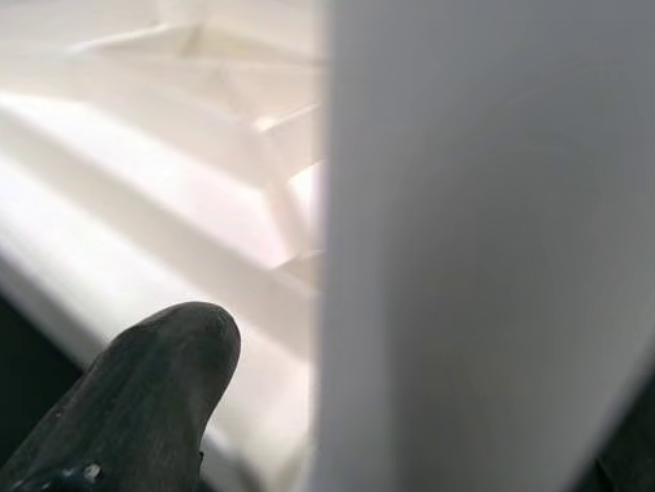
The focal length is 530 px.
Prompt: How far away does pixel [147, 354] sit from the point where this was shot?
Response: It's about 71 millimeters away.

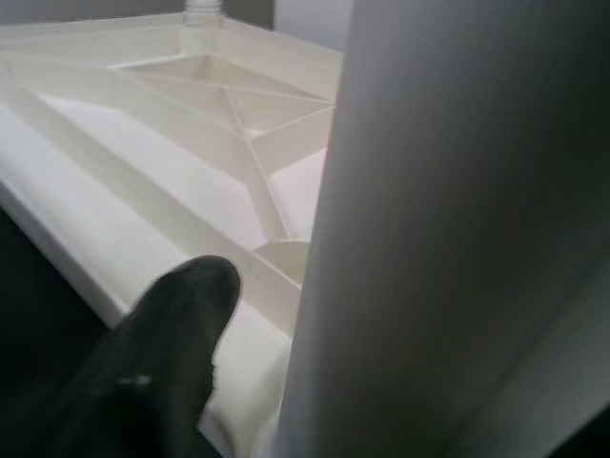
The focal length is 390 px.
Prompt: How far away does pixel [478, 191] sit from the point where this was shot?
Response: It's about 51 millimeters away.

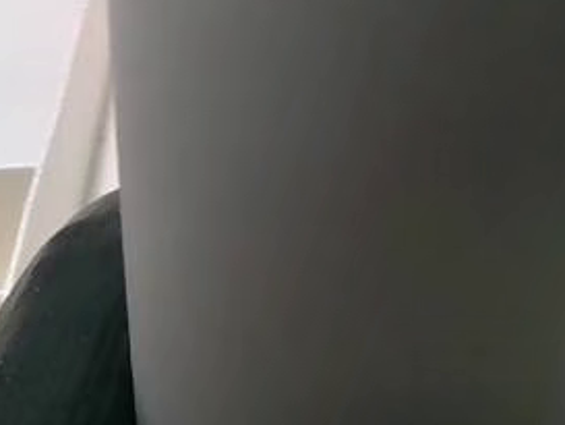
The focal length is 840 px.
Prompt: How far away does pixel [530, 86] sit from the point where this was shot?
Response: It's about 50 millimeters away.

